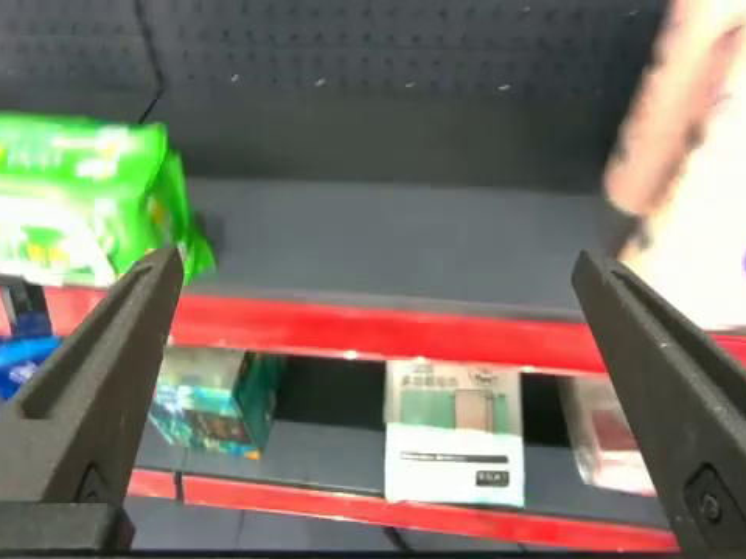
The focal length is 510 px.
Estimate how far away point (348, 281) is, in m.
0.378
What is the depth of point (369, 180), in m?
0.462
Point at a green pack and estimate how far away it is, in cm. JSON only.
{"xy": [44, 194], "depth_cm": 30.9}
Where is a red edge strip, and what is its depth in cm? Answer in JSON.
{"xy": [510, 527], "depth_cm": 65.5}
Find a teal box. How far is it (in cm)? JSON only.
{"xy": [216, 382], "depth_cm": 56.1}
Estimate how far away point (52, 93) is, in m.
0.584
